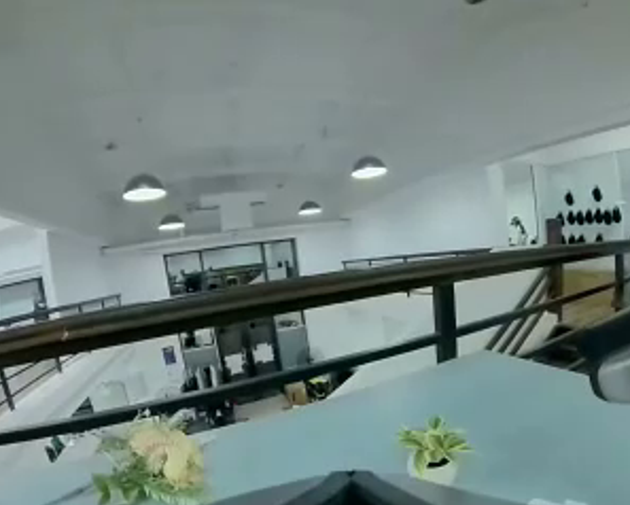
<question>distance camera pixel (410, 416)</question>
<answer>50.3 cm</answer>
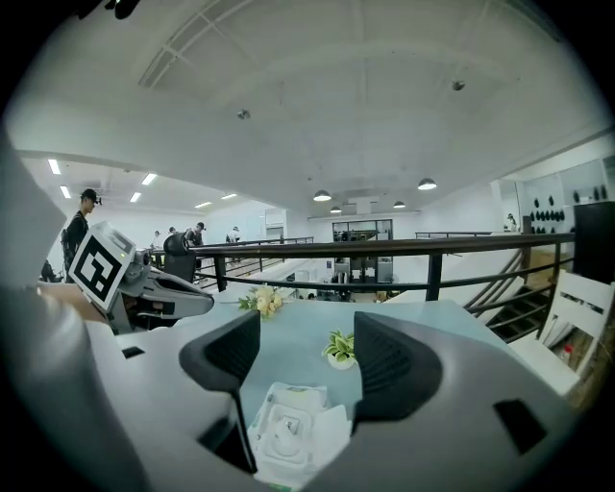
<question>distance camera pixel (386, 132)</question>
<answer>262.7 cm</answer>
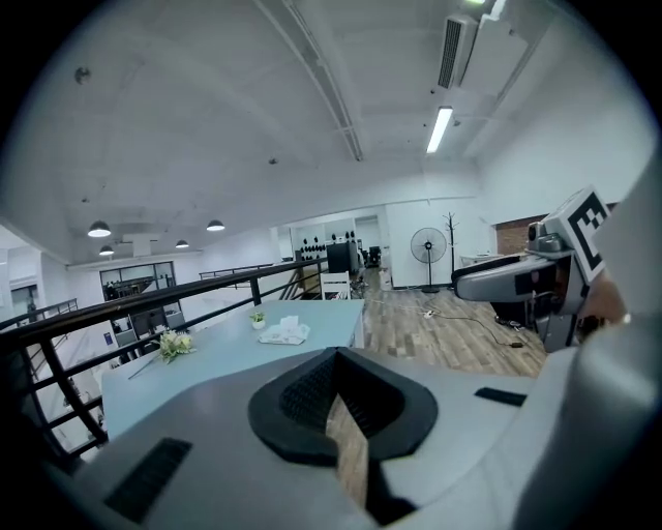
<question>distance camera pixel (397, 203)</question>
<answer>341.9 cm</answer>
